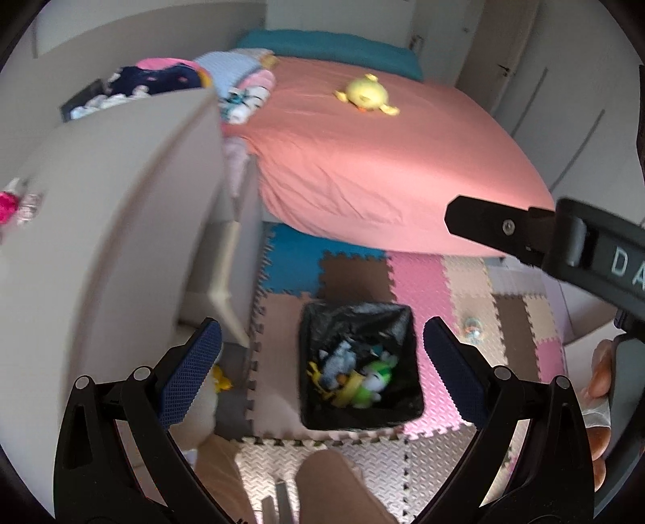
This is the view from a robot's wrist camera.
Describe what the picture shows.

A hand-held gripper is held over a foam-tiled bedroom floor with a black bin of toys on it, in front of a bed with pink bedding.

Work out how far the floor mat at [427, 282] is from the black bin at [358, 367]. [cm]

51.2 cm

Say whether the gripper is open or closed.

The gripper is open.

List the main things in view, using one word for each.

Bed, pillow, bin, toys, mat, desk, clothes, gripper, hand, door

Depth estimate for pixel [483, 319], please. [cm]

97.7 cm

